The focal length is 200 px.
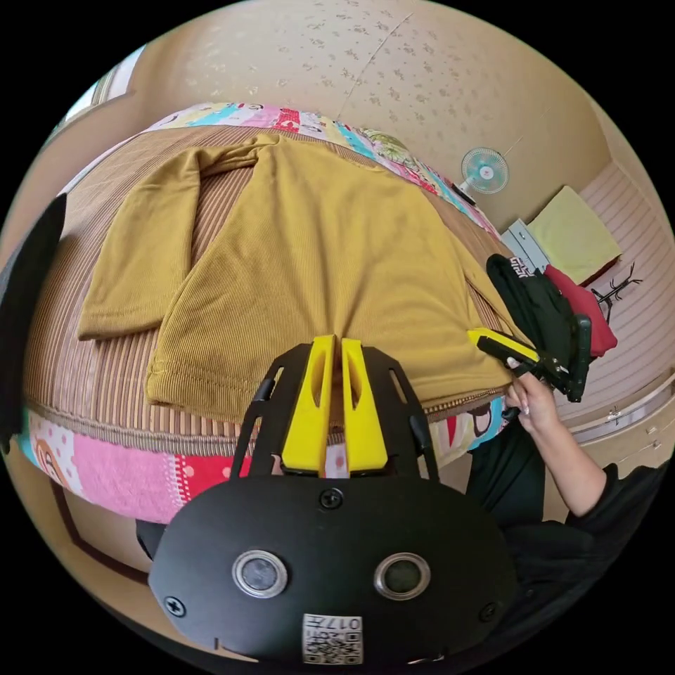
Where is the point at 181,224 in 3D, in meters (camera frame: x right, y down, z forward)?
(-0.219, -0.165, 0.189)

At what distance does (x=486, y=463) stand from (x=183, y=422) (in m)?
0.771

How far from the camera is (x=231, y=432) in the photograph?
0.141 m

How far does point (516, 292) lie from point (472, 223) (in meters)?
0.691

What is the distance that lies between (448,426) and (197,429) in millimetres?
301

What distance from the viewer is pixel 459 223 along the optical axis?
74.1 centimetres

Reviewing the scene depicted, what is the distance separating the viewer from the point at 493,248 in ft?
2.814

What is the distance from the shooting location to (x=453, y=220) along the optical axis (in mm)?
715

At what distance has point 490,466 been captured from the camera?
454 millimetres

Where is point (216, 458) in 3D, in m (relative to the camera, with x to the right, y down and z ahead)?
(-0.103, 0.093, 0.129)

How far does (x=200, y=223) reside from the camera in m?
0.209

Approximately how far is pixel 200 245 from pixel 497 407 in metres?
0.578

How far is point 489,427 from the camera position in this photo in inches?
12.10

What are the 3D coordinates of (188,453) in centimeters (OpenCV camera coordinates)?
(-12.5, 8.9, 11.9)

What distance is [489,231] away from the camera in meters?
1.055

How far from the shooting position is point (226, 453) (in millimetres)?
132
